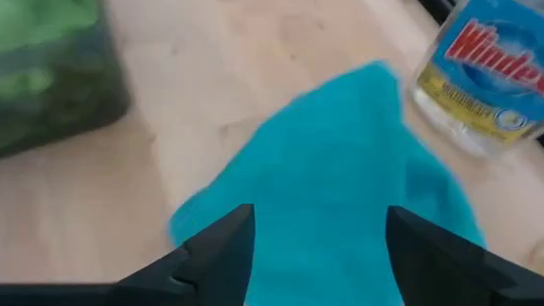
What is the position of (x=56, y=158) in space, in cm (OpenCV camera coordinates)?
(-14.2, 0.3, 22.8)

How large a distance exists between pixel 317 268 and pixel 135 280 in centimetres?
14.4

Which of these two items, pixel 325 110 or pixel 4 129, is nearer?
pixel 325 110

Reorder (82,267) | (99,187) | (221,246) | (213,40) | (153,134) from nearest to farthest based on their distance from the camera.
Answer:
(221,246) → (82,267) → (99,187) → (153,134) → (213,40)

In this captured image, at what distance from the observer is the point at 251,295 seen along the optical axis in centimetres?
19.2

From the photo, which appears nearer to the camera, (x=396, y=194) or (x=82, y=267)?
(x=396, y=194)

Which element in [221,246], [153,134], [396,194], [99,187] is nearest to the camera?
[221,246]

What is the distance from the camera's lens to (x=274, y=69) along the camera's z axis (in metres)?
0.28

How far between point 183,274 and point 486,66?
0.739 ft

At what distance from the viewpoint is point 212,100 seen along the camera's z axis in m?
0.26

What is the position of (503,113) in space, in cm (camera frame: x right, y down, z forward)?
(15.5, -2.7, 21.1)

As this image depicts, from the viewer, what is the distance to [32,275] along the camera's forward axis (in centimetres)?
19.3

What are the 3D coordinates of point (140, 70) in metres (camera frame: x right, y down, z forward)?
(-0.103, -0.066, 0.271)

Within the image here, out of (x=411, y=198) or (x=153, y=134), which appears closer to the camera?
(x=411, y=198)

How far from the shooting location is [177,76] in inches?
10.68

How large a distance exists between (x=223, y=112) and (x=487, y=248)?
21.7 centimetres

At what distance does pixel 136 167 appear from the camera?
0.23 m

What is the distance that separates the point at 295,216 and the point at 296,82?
133 millimetres

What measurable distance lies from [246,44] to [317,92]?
0.13 meters

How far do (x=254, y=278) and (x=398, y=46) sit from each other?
251 mm

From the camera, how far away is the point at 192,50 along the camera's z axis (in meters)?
0.29

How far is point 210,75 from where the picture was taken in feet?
0.90

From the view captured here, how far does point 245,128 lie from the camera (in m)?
0.25
